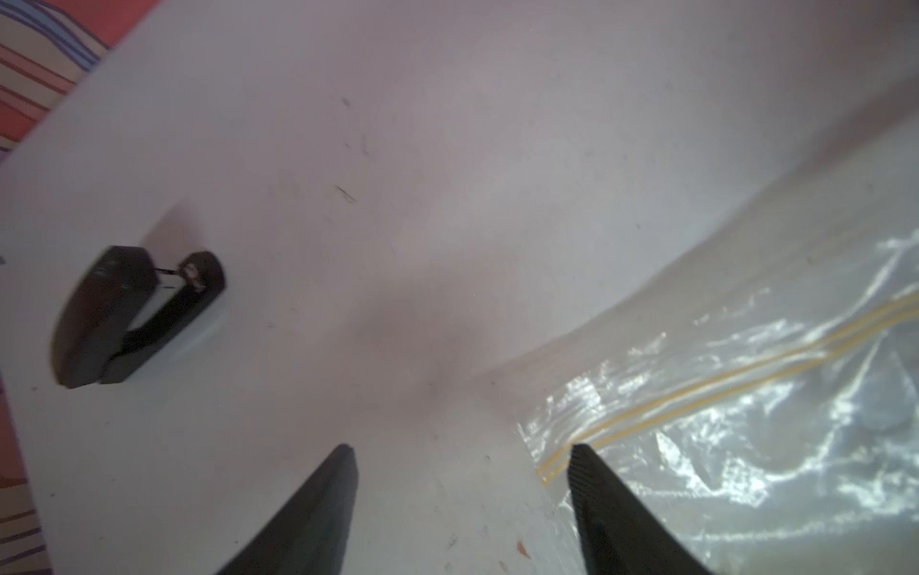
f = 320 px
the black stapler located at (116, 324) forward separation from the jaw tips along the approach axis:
8.0 cm.
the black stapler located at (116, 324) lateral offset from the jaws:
Left by 18.3 cm.
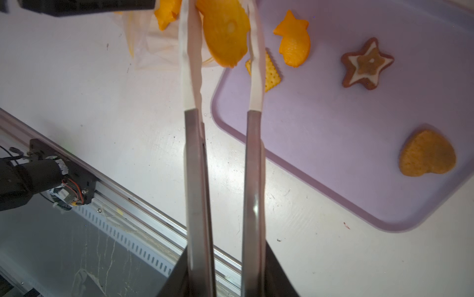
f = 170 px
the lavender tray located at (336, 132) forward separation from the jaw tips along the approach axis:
15.0 cm.
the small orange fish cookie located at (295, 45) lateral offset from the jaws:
Right by 8.0 cm.
